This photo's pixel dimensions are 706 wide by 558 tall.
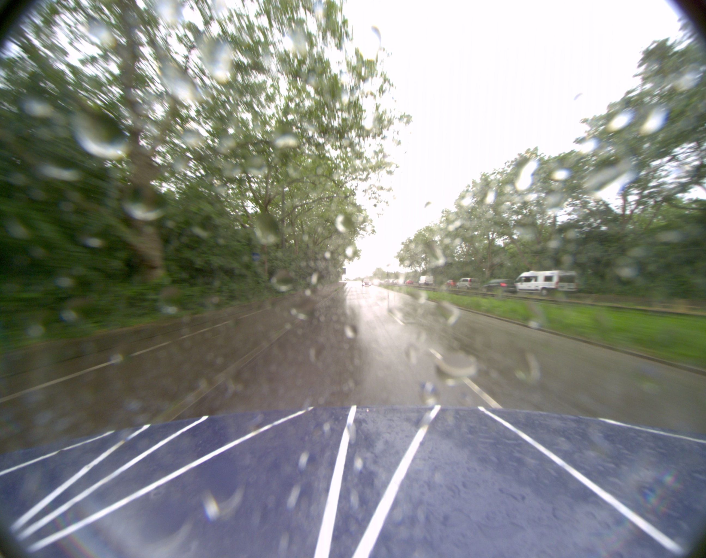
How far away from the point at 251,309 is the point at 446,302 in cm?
1057

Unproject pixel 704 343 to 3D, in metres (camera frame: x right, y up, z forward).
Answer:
(6.06, -1.08, 4.30)

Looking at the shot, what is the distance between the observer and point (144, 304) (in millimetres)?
8100

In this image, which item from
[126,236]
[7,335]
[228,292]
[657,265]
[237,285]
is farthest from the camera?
[657,265]

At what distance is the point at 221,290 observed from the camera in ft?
38.7

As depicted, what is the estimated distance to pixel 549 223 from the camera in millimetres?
37147

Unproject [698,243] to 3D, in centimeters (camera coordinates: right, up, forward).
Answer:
(2568, 287, 1850)

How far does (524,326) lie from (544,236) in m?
40.9

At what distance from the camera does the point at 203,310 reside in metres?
10.5

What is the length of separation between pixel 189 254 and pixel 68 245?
338 centimetres

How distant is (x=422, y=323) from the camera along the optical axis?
9.29 m

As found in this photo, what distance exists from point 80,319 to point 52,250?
5.87ft

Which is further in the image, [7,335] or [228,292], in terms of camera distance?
[228,292]

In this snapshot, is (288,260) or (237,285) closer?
(237,285)

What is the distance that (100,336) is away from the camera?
21.6ft

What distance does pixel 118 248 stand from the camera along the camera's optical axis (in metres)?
7.28

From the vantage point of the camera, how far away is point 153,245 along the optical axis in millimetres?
8300

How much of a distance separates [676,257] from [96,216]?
118 feet

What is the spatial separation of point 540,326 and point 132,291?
12.3m

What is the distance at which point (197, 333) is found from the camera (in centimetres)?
722

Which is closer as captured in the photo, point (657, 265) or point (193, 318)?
point (193, 318)

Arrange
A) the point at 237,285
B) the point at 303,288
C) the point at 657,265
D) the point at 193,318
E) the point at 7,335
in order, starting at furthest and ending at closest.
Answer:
1. the point at 303,288
2. the point at 657,265
3. the point at 237,285
4. the point at 193,318
5. the point at 7,335

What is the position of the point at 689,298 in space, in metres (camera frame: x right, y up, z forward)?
(25.17, -1.22, 18.64)
